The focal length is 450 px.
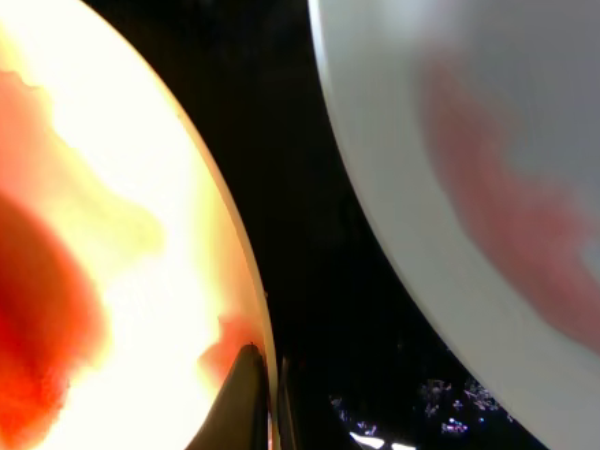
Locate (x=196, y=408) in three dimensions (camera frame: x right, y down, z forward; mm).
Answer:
(-25, 43, 103)

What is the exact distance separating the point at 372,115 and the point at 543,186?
31 millimetres

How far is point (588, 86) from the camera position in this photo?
0.237 ft

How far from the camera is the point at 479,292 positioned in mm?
80

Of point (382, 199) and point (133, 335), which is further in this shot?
point (133, 335)

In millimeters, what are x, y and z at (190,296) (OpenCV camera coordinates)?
(-24, 16, 96)

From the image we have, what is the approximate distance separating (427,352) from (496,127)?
45 mm

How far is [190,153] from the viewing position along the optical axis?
3.43 inches

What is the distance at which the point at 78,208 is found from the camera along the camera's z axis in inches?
3.83

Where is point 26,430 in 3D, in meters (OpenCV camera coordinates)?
(-0.063, 0.047, 0.097)

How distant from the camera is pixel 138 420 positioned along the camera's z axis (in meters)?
0.107

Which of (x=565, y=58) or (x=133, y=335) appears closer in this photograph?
(x=565, y=58)

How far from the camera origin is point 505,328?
8.0 centimetres

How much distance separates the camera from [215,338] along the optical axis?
97mm

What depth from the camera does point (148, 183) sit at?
0.301ft

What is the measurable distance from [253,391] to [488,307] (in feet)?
0.141

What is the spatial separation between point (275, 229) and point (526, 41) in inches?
2.12

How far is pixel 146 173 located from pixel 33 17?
4.0 centimetres

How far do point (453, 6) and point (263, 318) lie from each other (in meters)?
0.065

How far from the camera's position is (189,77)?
0.088 m

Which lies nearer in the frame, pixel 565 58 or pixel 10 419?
pixel 565 58
